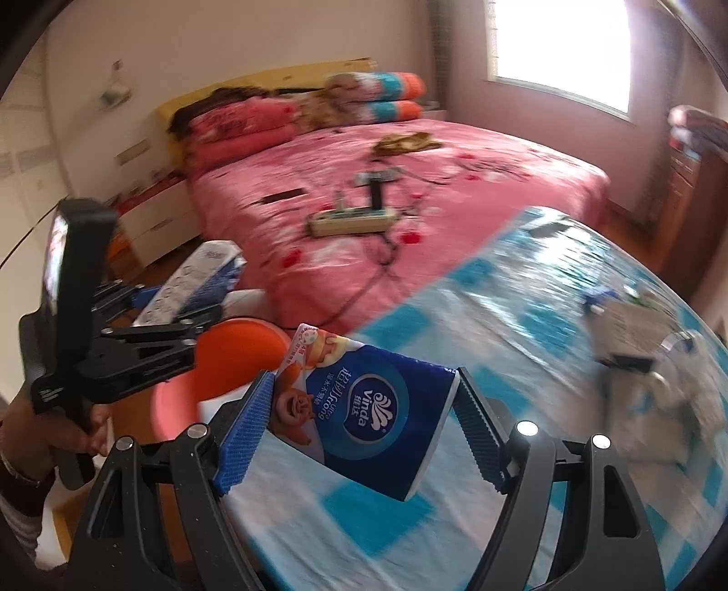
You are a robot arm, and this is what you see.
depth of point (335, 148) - 1175 mm
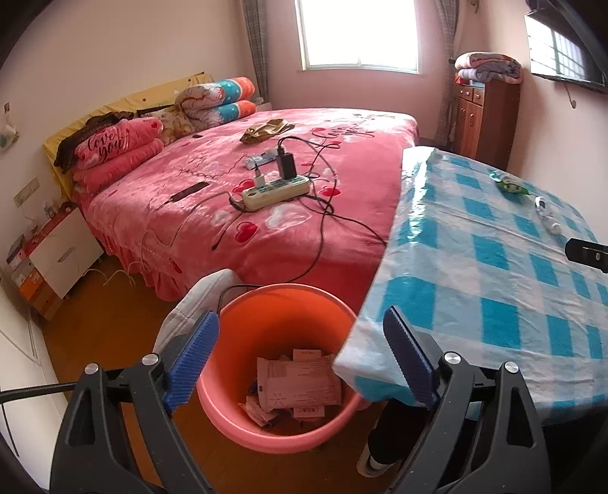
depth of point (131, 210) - 697 mm
